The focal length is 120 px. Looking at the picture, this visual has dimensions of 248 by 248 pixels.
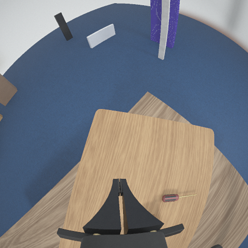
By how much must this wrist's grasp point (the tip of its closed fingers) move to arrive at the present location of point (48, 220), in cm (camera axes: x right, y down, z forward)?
(-24.1, 28.0, 12.5)

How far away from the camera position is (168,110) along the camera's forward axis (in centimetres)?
36.4

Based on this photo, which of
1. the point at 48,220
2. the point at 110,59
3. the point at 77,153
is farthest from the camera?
the point at 110,59

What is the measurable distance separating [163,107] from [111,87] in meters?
0.98

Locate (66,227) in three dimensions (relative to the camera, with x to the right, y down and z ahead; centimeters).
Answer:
(-17.0, 34.0, 23.8)

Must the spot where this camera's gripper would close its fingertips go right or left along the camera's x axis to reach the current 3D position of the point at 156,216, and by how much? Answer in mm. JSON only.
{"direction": "right", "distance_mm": 106}

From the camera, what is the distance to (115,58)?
1436 mm

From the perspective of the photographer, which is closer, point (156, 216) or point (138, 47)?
point (156, 216)

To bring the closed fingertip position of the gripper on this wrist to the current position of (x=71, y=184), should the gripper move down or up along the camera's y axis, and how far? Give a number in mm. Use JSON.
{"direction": "down", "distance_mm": 126}

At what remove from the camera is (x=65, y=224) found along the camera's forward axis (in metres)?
0.24

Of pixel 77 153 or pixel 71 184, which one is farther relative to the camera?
pixel 77 153

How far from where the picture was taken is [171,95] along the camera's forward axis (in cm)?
115.0

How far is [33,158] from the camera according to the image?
991 millimetres

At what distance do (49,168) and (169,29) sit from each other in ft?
7.55

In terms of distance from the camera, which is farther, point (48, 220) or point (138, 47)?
point (138, 47)

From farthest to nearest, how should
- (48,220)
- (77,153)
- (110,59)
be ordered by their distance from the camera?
(110,59), (77,153), (48,220)

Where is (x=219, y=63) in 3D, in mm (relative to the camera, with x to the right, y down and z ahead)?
(1652, -983, 1334)

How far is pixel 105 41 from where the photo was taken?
1.66 meters

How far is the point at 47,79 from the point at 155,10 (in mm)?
1909

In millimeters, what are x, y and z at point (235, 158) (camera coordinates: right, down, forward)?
(1239, 367, 833)

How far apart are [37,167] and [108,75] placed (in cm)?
135.7

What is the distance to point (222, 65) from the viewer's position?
4.319 feet

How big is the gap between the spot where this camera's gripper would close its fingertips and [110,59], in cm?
162.7

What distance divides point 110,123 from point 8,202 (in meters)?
1.91

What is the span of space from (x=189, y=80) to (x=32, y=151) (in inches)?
80.70

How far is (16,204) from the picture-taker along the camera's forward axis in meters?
0.76

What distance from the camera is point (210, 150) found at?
0.30 m
